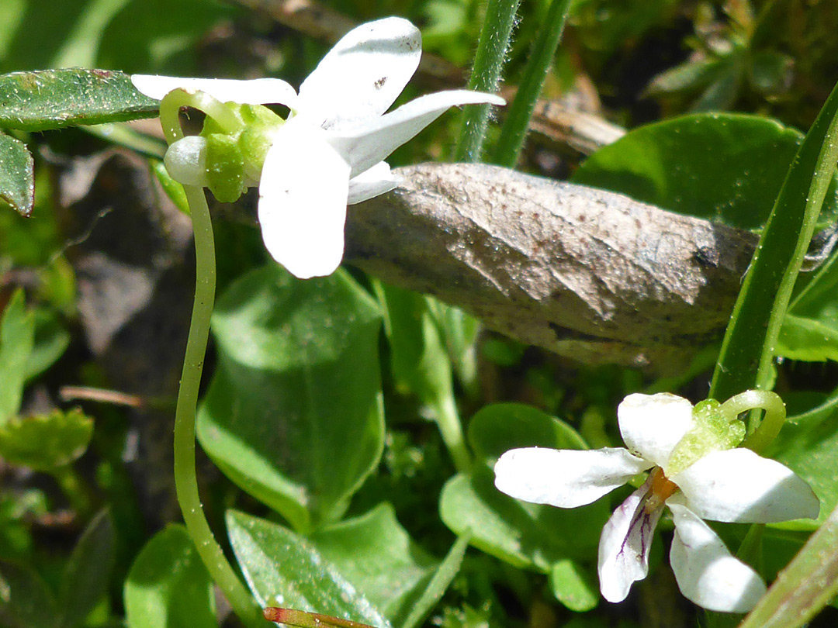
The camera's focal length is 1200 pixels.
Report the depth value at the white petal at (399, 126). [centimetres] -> approximately 6.3 centimetres
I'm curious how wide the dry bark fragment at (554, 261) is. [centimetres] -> approximately 1.2 centimetres
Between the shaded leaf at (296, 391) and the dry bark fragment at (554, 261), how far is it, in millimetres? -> approximately 23 millimetres
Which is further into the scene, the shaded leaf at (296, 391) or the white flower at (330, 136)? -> the shaded leaf
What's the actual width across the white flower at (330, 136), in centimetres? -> approximately 1.5 centimetres
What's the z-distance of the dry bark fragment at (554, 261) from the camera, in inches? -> approximately 3.3 inches
